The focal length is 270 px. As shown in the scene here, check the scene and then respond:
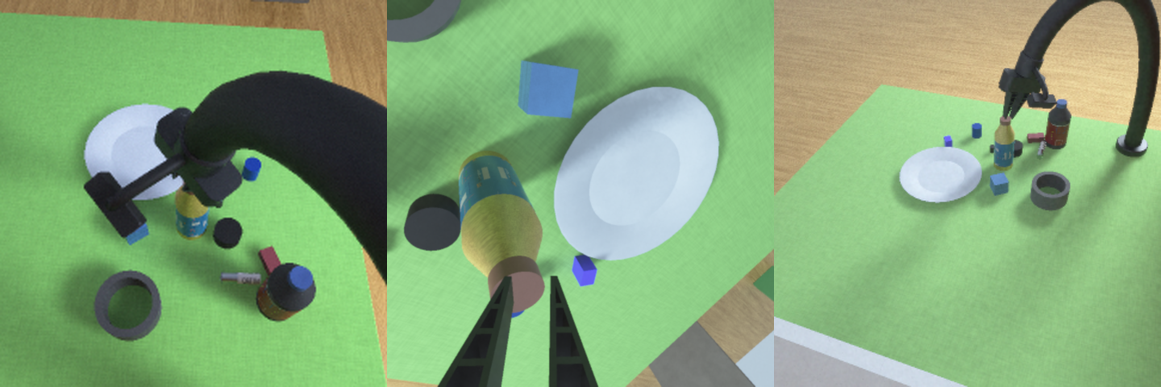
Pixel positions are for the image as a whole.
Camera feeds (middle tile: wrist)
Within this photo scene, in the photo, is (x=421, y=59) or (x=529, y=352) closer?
(x=421, y=59)

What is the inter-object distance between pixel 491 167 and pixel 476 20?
11.8 centimetres

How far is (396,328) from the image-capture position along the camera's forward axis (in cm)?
31.4

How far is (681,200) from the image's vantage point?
1.292ft

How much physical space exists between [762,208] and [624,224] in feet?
0.947

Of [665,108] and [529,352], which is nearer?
[665,108]

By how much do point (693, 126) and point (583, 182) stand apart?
0.150 meters

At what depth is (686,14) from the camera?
0.283 m

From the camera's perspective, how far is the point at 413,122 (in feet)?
0.742

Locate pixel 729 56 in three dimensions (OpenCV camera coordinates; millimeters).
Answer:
(172, -160, 326)

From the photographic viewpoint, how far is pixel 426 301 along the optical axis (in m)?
0.313

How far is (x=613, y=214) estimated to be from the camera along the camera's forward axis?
36.4 centimetres

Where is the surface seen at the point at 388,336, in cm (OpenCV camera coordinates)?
(-23.5, 17.5, 31.5)

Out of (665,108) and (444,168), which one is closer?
(444,168)

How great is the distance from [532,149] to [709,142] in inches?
9.00

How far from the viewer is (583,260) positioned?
370mm

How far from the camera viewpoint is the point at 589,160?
304mm
